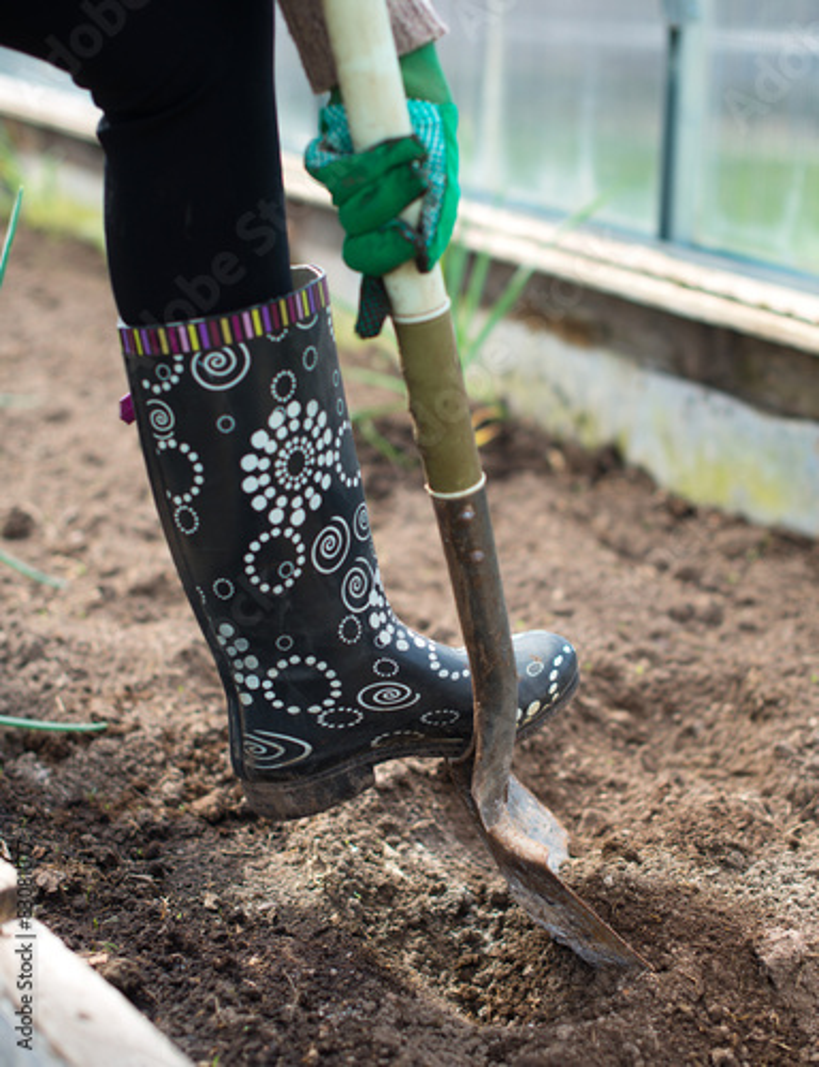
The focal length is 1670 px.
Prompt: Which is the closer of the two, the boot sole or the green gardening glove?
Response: The green gardening glove

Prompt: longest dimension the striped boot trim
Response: 15 cm

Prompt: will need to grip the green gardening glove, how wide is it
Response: 11 cm

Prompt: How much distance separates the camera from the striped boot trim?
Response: 117 cm

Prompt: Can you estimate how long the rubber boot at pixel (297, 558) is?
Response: 36 cm

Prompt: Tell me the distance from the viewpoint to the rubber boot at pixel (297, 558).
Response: 124 cm

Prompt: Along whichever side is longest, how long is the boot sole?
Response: 27 cm

